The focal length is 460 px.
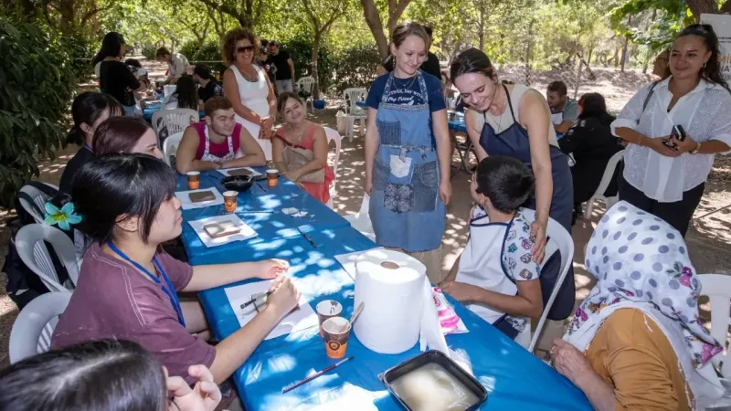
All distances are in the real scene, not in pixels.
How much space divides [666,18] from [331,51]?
29.5 feet

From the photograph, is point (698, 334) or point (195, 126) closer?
point (698, 334)

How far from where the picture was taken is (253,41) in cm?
436

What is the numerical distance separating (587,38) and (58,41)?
30.5m

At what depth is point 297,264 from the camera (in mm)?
1968

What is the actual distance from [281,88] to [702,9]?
298 inches

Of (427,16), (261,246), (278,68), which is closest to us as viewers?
(261,246)

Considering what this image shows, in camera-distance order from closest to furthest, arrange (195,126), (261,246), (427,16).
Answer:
(261,246) < (195,126) < (427,16)

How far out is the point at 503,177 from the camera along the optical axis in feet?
6.15

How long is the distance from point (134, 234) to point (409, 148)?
1.62 metres

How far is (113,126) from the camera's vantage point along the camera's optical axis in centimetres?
214

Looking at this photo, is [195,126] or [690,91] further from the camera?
[195,126]

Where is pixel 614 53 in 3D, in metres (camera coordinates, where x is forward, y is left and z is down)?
(34.50, -18.71, -11.43)

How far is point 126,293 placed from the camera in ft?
4.26

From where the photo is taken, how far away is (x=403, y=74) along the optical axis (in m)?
2.59

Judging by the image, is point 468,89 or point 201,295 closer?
point 201,295

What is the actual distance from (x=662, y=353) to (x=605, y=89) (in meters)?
20.9

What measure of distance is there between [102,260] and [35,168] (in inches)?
143

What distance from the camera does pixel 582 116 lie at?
4.40m

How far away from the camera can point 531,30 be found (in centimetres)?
2503

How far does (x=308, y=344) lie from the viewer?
57.1 inches

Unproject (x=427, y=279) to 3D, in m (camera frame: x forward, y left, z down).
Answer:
(1.39, -0.19, 0.22)

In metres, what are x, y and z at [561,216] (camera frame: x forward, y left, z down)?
(2.43, -1.04, 0.06)
